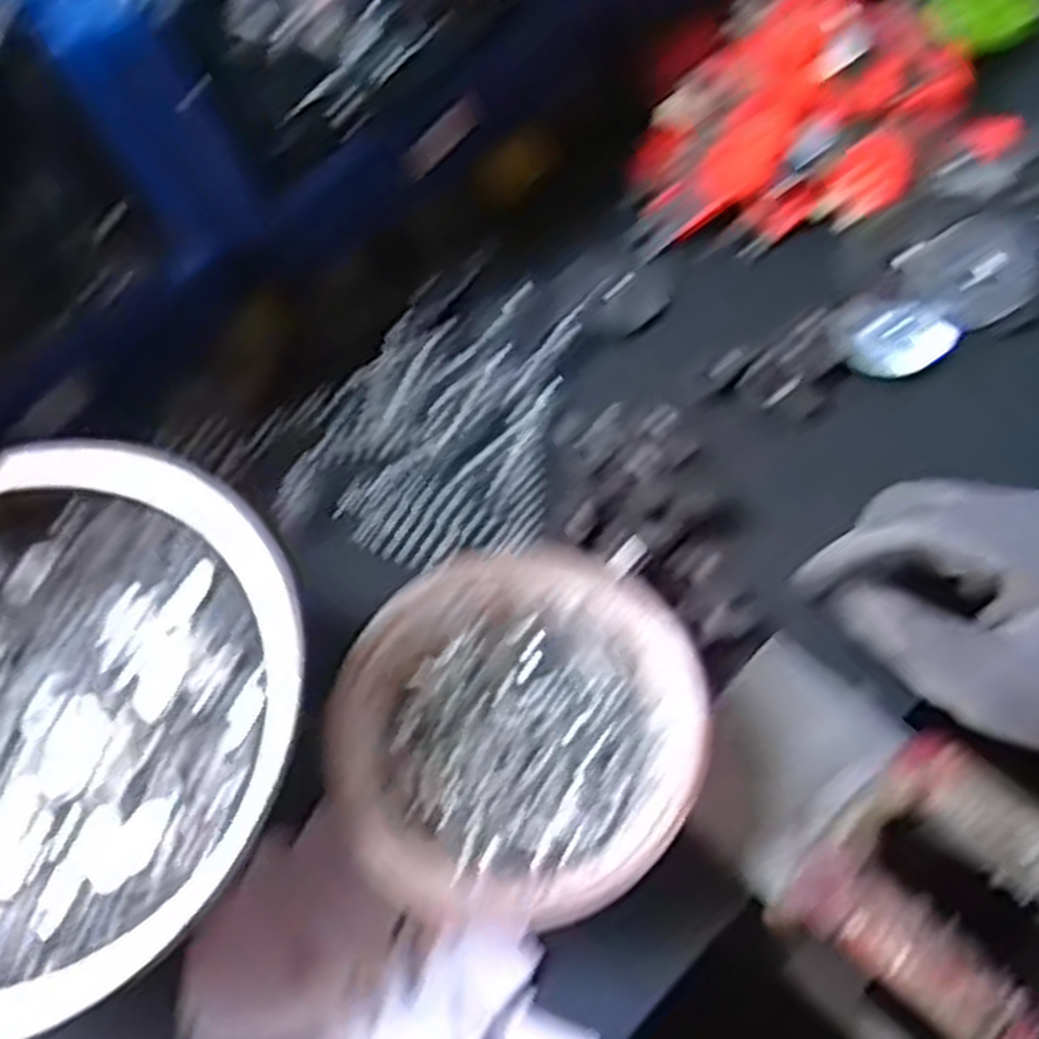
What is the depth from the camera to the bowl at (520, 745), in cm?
37.3
